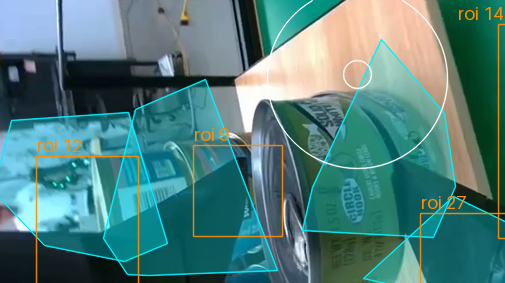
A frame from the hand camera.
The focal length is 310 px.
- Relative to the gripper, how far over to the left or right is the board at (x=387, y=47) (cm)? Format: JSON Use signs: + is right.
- {"right_cm": 3.7}
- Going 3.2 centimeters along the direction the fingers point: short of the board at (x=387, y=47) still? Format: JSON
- {"answer": true}
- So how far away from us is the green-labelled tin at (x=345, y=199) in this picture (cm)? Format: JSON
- {"answer_cm": 9.8}
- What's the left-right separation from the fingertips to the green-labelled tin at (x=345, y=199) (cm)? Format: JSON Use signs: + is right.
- {"right_cm": 0.6}
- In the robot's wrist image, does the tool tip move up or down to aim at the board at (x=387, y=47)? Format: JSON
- {"answer": "up"}
